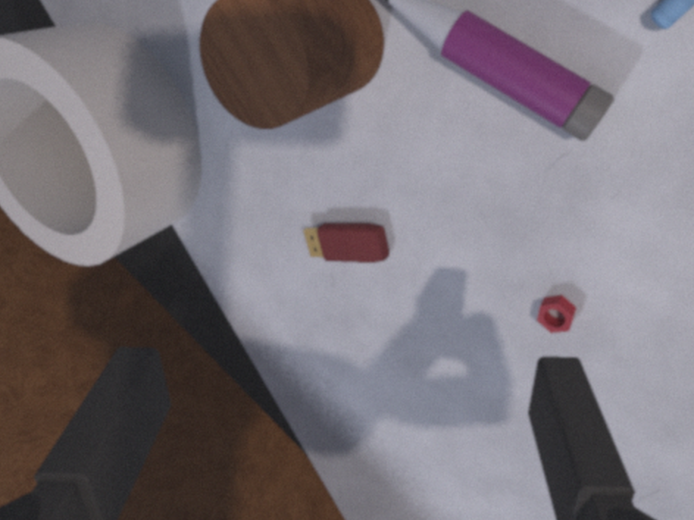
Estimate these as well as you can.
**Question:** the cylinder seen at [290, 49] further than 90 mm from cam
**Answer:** yes

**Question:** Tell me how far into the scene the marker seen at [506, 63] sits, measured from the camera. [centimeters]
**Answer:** 17.3

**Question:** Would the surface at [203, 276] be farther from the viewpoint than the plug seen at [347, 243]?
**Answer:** yes

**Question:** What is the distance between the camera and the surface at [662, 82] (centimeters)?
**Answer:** 16.7

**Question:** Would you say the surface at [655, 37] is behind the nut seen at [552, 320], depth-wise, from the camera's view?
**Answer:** no

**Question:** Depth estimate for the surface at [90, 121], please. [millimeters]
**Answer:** 238

